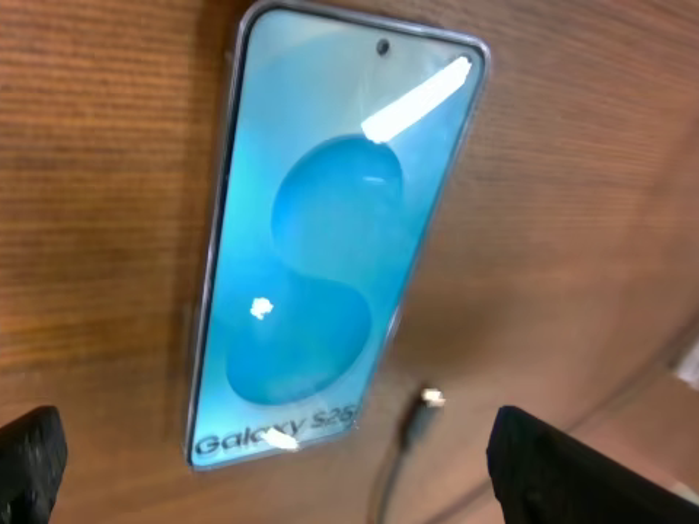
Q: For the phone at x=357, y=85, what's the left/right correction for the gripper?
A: Just about 19 millimeters right.
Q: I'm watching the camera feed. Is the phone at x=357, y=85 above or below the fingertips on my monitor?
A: In the image, the phone at x=357, y=85 is above the fingertips.
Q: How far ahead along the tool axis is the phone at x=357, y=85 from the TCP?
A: Still 49 millimeters.
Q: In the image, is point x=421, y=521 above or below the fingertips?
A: In the image, point x=421, y=521 is below the fingertips.
